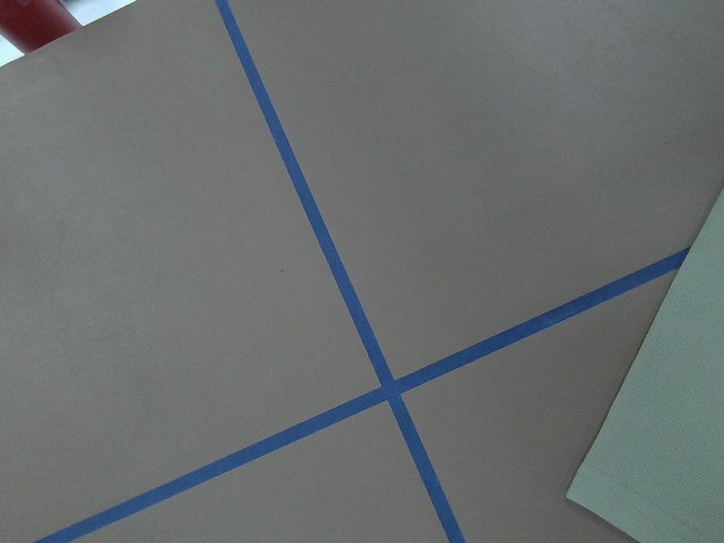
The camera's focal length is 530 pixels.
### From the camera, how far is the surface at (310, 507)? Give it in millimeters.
359 millimeters.

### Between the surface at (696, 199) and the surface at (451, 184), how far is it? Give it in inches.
6.7 inches.

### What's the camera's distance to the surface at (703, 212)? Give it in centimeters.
36.9 centimeters.

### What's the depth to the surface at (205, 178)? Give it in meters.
0.421 meters.

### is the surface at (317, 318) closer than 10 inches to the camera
Nope.

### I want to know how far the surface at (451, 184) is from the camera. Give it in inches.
15.6 inches.

